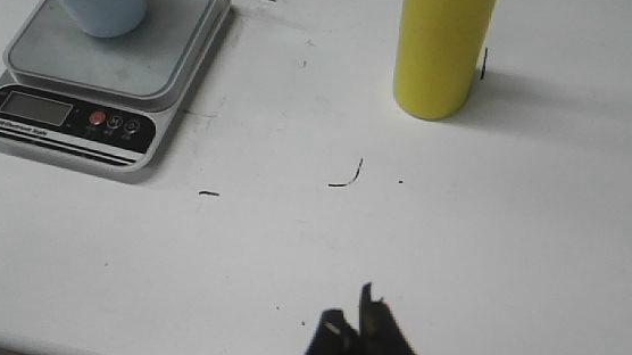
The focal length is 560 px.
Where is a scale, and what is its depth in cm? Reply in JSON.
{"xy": [79, 99], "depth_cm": 44.2}
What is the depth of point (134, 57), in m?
0.444
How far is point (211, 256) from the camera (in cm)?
40.3
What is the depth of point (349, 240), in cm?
41.2
